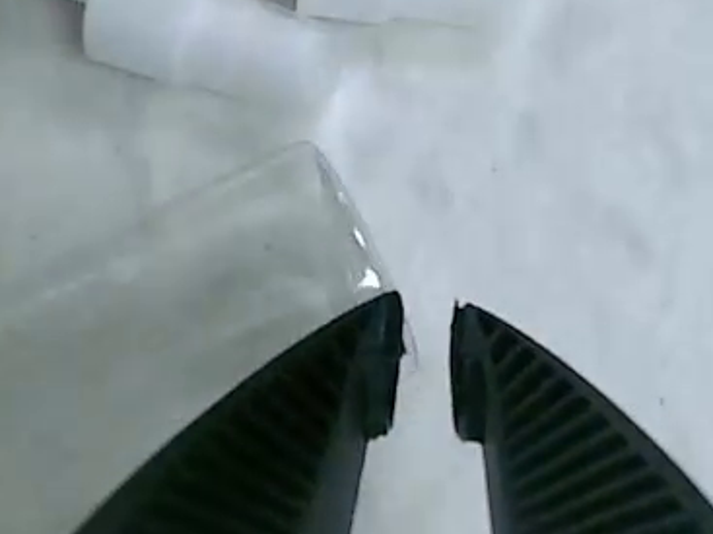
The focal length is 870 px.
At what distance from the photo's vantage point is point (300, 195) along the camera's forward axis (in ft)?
0.555

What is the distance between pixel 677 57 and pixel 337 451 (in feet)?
0.378

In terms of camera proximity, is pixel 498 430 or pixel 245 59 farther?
pixel 245 59

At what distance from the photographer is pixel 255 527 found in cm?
9.5

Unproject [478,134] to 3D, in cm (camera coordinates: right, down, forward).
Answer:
(2.4, -2.6, 17.2)

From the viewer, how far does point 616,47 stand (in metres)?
0.175

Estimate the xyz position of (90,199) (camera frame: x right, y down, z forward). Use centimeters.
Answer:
(-4.9, -1.3, 17.0)

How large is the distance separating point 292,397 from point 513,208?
7.1 cm

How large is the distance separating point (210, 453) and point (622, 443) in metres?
0.048

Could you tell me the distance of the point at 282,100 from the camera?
0.168 metres

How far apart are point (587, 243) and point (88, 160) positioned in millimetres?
96

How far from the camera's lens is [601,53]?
0.573ft

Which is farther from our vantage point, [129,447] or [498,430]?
[129,447]

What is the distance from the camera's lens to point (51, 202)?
0.170 m

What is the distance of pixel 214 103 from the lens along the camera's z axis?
0.565 feet

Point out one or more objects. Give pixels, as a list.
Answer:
- uncapped clear bottle (82, 329)

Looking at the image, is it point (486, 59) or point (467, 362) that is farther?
point (486, 59)

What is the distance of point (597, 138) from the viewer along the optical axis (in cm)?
17.1
